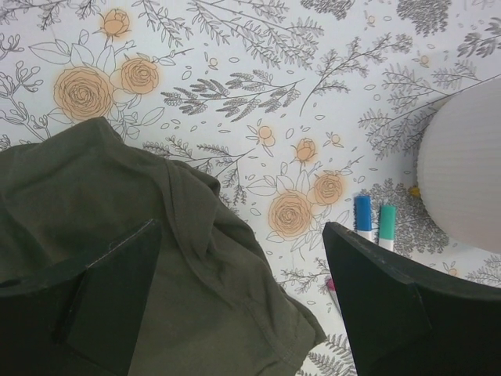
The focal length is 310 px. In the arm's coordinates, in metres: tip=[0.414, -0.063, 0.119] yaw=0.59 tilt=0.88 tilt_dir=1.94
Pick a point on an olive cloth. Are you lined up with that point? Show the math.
Olive cloth: pixel (77, 188)
Where the gripper would land, going straight down: (217, 213)
Gap right in the image ~ -0.091 m
Gap up in the image ~ 0.018 m
Image right, in the arm's axes = (cos(yaw), sin(yaw)) = (cos(0.59), sin(0.59)) = (0.831, 0.556)
Image up, in the arm's axes = (-sin(yaw), cos(yaw)) = (-0.556, 0.831)
Move = gap right * image right + gap up * image up = -0.091 * (0.831, 0.556) + 0.018 * (-0.556, 0.831) = (-0.086, -0.036) m
Goal = tip + move = (0.414, -0.063) + (-0.086, -0.036) = (0.328, -0.099) m
Length of the move = sqrt((-0.086)**2 + (-0.036)**2) = 0.093 m
Lined up (within 0.02 m)? 0.093 >= 0.02, so no
